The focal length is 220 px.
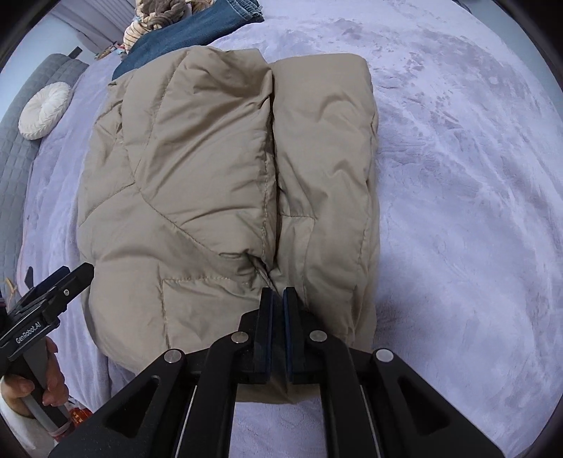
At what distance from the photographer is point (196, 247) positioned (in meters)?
0.100

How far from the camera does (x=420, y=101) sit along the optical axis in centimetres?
16.1

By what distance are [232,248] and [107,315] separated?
90 mm

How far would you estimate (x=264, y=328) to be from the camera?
78 millimetres

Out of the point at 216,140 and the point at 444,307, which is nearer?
the point at 216,140

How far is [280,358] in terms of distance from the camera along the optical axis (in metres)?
0.082

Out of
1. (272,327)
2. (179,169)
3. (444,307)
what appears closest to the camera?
(272,327)

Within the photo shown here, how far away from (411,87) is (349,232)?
226 millimetres

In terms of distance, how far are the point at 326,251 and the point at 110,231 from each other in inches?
4.96

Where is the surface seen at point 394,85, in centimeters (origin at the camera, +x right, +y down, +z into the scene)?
(13.5, -17.5, 17.1)

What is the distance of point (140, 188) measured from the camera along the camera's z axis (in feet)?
0.352

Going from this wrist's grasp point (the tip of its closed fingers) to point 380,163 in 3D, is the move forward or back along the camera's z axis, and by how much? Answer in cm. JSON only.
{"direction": "forward", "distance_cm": 3.7}

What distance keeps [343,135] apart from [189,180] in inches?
3.18

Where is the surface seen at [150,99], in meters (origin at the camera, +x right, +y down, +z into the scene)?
(-0.090, -0.100, 0.111)

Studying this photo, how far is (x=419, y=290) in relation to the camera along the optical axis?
0.138 meters

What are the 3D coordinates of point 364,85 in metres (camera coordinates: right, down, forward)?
(0.053, -0.093, 0.098)

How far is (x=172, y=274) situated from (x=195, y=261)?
14mm

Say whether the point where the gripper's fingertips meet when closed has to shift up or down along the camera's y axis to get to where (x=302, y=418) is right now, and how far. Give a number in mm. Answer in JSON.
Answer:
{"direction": "down", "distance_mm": 119}

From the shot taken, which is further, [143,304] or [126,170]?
[126,170]

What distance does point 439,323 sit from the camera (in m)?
0.126

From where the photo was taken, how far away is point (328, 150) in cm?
9.3

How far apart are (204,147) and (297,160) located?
51mm

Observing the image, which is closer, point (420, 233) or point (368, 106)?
point (368, 106)

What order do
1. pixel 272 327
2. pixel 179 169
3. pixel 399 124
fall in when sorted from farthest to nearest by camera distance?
pixel 399 124 → pixel 179 169 → pixel 272 327

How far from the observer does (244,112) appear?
11.1cm

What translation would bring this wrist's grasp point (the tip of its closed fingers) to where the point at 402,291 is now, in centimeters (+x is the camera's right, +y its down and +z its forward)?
(9.6, 0.3, 1.3)

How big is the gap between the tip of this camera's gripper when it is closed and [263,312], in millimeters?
42
